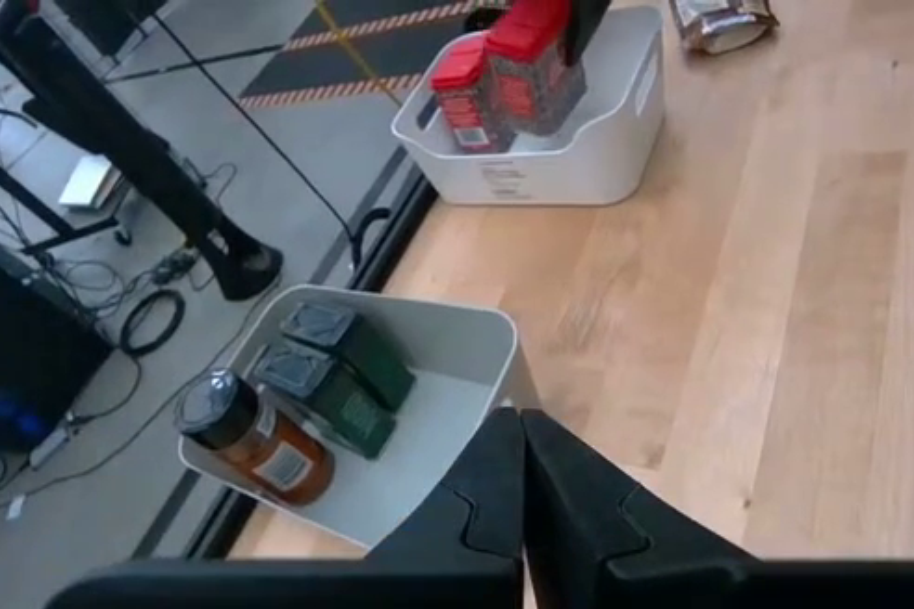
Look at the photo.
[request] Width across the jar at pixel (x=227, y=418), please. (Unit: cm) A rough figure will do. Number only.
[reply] 4
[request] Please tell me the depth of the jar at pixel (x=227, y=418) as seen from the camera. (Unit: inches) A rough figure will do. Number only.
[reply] 13
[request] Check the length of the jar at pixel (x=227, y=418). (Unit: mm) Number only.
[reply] 108
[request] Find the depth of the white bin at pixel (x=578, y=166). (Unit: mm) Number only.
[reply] 427
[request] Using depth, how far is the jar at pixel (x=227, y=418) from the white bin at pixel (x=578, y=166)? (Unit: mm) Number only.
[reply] 287
